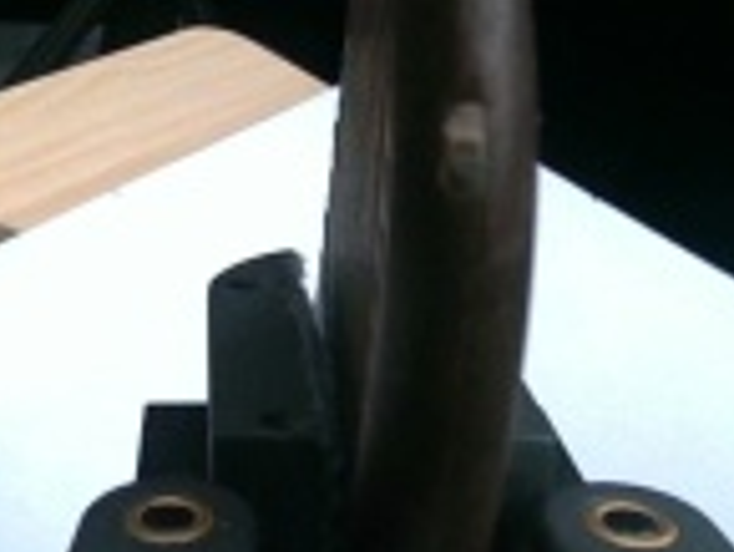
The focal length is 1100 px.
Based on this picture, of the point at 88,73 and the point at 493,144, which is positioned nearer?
the point at 493,144

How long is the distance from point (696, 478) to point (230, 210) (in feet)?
0.630

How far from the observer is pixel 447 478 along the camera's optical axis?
6.8 cm

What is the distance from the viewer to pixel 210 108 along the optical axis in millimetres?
512

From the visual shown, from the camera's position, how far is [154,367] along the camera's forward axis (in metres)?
0.343

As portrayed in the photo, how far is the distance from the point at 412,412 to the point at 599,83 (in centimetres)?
137.0

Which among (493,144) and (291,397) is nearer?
(493,144)

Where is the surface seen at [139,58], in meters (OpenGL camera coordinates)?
(-0.114, 0.108, -0.535)

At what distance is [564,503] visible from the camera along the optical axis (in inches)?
3.13

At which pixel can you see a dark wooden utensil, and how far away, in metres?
(437, 179), 0.062 metres

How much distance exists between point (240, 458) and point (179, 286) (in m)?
0.302

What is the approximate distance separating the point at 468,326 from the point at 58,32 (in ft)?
4.974

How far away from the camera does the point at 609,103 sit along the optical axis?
1.391 meters

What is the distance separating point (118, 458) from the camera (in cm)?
30.8

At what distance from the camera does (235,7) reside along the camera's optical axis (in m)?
1.631

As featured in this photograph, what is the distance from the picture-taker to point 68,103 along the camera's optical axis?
481mm

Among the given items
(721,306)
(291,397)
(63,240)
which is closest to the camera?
(291,397)

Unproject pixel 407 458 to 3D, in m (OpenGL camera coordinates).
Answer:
(0.002, -0.011, -0.068)
